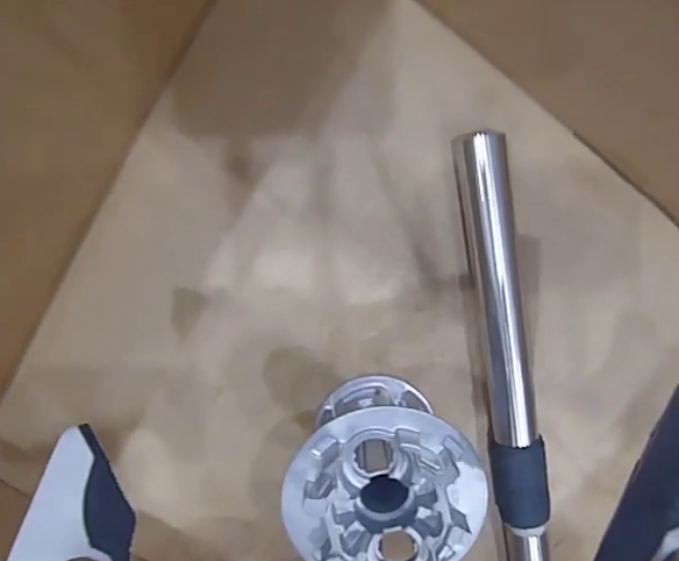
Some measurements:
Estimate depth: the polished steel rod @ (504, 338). 0.187 meters
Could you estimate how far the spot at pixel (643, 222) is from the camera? 0.194 meters
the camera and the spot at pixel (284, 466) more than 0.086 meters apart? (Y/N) Y
